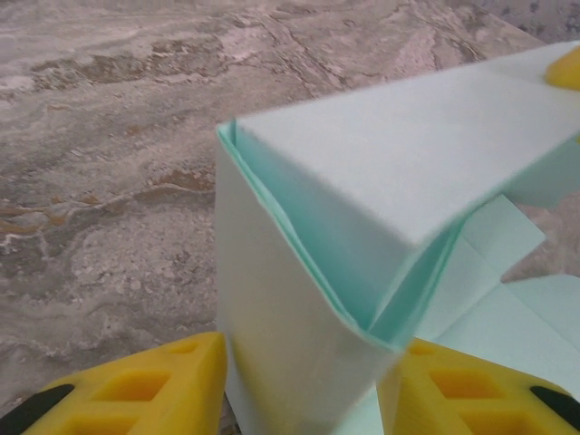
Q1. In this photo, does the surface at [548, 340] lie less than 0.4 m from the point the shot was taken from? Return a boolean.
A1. True

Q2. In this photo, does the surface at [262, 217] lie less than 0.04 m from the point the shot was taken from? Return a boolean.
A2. False

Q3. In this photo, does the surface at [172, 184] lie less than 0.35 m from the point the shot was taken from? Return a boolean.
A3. True

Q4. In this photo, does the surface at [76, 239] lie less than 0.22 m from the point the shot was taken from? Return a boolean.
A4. True

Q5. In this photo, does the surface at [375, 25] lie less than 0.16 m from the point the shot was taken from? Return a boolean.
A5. False

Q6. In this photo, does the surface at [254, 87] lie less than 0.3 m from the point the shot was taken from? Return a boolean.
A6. True

